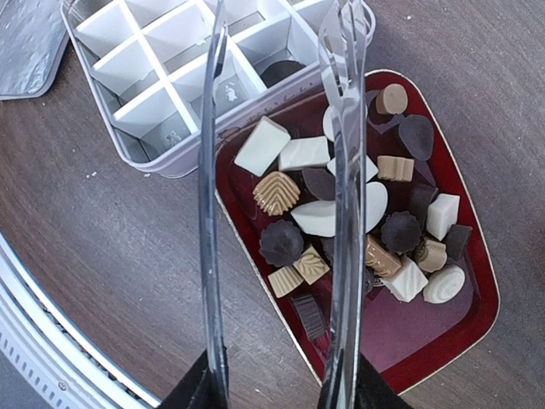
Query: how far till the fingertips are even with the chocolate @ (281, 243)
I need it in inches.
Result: Along where the gripper points, the separation between its tips and the chocolate @ (281, 243) is 3.8 in.
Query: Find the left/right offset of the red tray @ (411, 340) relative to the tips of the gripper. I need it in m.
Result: The lateral move that lines the hand up with the red tray @ (411, 340) is 0.112 m to the right.
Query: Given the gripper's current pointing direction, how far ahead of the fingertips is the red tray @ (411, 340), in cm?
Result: Along where the gripper points, the separation between its tips and the red tray @ (411, 340) is 8.1 cm.
